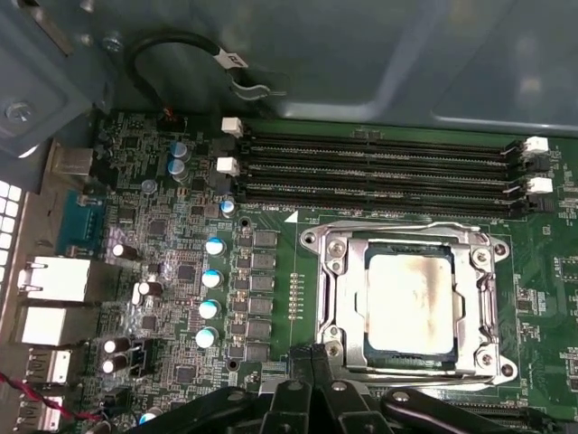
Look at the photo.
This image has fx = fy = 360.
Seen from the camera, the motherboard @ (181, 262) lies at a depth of 17.2 centimetres.
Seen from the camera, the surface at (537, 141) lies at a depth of 16.9 centimetres.
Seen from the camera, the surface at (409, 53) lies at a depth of 13.9 centimetres.
